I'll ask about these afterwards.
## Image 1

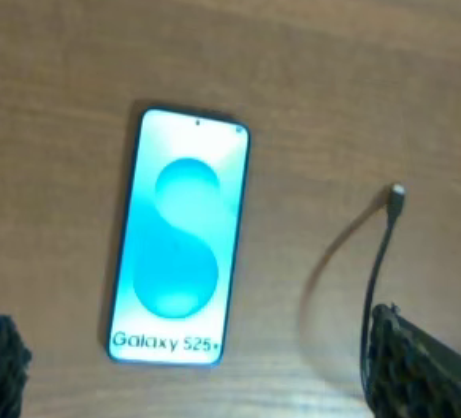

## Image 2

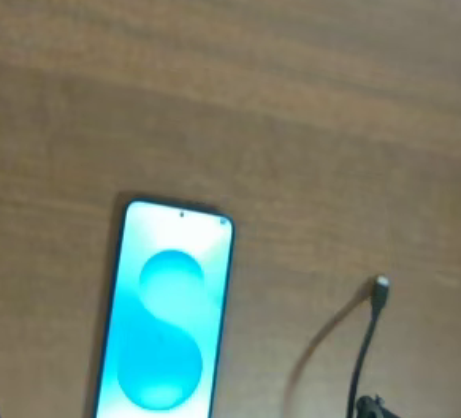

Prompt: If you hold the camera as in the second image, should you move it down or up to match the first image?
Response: down

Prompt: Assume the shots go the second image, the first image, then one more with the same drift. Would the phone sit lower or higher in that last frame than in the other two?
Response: higher

